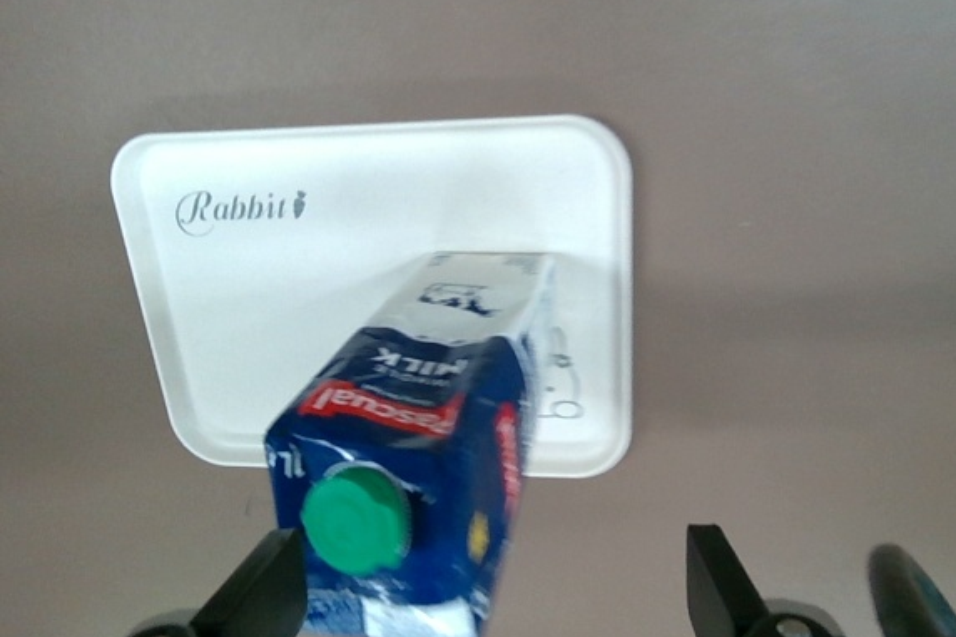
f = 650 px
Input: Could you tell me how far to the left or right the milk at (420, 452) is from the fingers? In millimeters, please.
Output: left 24 millimeters
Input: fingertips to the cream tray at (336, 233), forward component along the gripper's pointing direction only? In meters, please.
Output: about 0.228 meters
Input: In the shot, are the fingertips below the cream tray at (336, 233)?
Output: yes
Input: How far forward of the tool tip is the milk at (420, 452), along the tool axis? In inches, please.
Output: about 1.2 inches
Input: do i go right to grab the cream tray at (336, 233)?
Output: no
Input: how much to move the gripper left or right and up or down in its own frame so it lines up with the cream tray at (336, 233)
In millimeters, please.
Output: left 106 millimeters / up 74 millimeters
